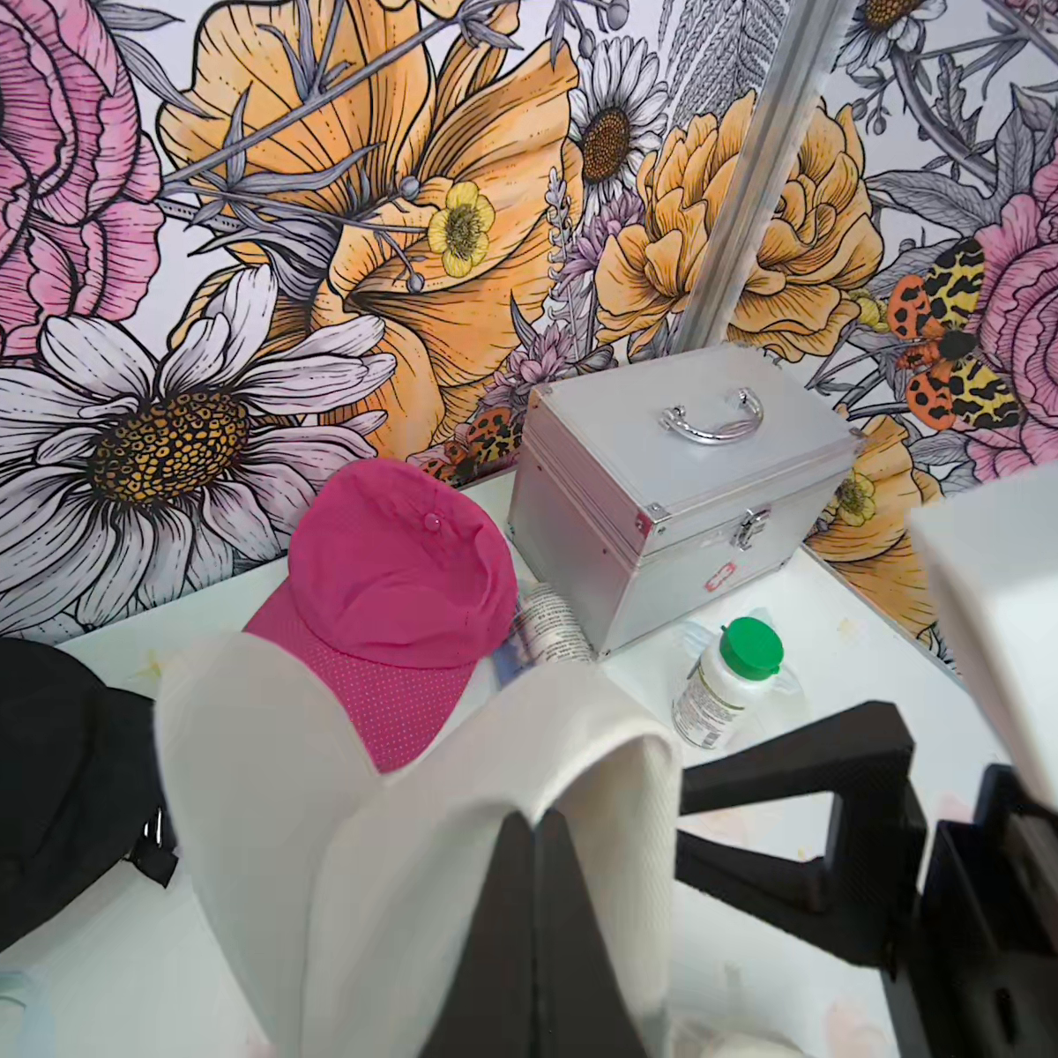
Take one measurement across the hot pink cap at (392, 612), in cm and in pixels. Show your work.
Physical span: about 18.1 cm
Endpoints: (292, 541), (473, 670)
Span in the image = sqrt((473 - 292)^2 + (670 - 541)^2) = 222 px
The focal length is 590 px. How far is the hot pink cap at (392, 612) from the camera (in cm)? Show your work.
Distance from the camera = focal length * physical span / span in the image = 590 * 18.1 / 222 = 48.1 cm
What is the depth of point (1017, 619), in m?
0.07
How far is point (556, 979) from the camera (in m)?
0.07
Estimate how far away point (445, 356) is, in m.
0.52
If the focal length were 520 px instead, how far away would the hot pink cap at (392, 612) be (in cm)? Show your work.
Distance from the camera = focal length * physical span / span in the image = 520 * 18.1 / 222 = 42.4 cm
